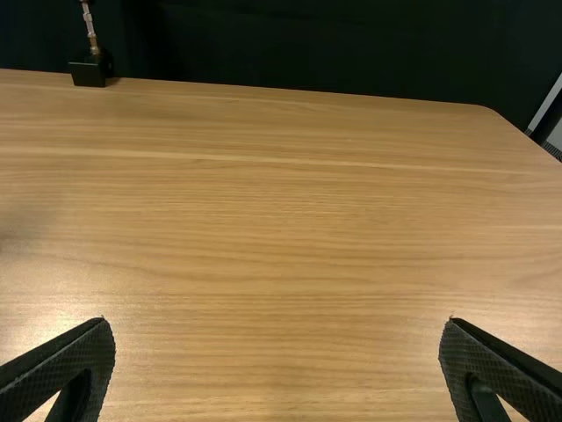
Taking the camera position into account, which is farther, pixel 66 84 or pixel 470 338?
pixel 66 84

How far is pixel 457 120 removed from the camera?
565mm

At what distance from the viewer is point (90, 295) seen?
24.8cm

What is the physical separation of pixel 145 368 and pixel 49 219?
0.176 m

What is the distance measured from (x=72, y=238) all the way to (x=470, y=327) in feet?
0.987

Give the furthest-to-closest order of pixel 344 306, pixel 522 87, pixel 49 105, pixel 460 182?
pixel 522 87
pixel 49 105
pixel 460 182
pixel 344 306

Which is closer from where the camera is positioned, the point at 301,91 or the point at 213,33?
the point at 301,91

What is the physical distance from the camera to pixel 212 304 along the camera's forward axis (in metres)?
0.253

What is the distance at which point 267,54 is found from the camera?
65.6 cm

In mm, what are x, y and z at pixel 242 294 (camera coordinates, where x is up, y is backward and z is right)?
(-63, -263, -25)

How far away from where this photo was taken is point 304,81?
686 millimetres

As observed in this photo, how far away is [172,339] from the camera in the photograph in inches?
9.02

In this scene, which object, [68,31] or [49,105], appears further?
[68,31]

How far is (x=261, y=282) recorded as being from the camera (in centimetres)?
27.3

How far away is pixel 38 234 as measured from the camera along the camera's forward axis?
28.7 cm

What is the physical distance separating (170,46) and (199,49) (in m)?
0.055

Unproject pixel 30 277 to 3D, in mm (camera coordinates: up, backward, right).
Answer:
(-49, -254, -185)

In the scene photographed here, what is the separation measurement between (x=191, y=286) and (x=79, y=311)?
7.9 cm

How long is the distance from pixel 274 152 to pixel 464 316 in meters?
0.270

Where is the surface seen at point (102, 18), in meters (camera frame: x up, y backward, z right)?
(0.356, -0.616, -0.317)

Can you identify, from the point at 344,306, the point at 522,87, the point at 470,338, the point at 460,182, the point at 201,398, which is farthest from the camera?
the point at 522,87

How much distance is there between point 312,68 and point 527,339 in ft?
1.888

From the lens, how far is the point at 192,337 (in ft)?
0.760
